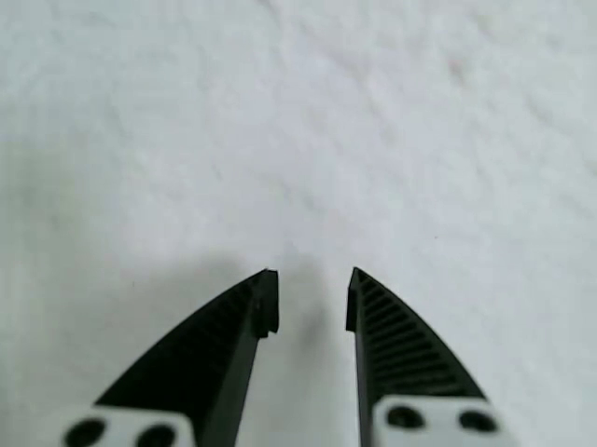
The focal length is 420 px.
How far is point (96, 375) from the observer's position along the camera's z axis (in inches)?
6.36

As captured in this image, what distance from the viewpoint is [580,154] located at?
19.2 centimetres

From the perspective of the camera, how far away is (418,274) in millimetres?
175

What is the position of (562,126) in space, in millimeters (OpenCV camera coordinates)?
(125, -42, 194)

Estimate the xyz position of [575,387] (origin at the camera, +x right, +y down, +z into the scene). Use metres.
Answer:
(0.120, 0.071, 0.177)

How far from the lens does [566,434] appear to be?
0.174 meters

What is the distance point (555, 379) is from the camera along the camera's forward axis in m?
0.177

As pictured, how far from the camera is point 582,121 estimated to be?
19.5cm

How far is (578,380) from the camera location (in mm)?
177

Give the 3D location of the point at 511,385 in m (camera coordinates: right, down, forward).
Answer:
(0.092, 0.069, 0.175)

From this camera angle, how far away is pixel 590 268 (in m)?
0.185

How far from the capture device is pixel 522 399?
0.174m
